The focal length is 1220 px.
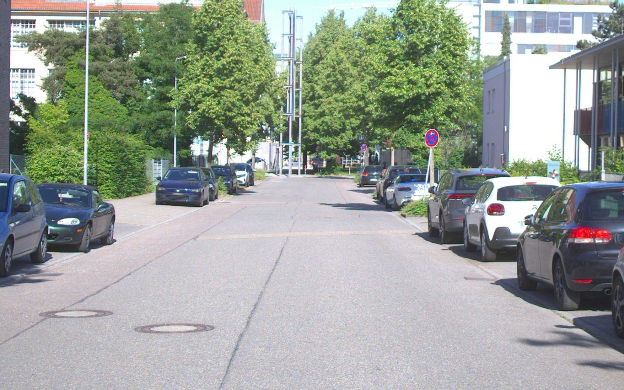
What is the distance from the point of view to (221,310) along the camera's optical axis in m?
13.6

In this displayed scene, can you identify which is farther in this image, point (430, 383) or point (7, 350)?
point (7, 350)

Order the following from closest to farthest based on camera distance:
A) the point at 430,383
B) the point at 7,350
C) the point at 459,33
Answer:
the point at 430,383
the point at 7,350
the point at 459,33

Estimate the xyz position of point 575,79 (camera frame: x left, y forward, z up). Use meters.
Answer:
(-16.16, 74.61, 7.04)

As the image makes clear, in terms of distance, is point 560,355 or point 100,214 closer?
point 560,355

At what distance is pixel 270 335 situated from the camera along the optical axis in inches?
453

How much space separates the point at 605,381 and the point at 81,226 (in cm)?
1449

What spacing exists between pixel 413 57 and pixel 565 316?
27548 millimetres

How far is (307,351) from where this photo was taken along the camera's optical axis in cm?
1057

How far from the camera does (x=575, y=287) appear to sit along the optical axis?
13551 millimetres

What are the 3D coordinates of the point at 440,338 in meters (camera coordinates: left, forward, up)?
(-1.22, 11.62, -1.36)

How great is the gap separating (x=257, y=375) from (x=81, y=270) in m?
10.3

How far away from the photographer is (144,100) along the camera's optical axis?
7105 centimetres

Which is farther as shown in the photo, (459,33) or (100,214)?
(459,33)

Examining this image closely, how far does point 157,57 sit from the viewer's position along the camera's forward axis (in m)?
69.2

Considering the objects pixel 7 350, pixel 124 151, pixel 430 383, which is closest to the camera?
pixel 430 383

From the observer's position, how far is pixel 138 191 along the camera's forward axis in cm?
5172

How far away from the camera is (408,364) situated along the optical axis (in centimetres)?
993

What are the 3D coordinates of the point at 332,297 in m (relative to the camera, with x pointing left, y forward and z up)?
(-0.25, 15.28, -1.27)

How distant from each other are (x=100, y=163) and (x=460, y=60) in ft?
48.5

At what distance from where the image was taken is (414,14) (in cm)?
4036

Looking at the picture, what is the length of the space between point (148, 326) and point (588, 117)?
52.1 meters

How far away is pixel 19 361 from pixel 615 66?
5629cm
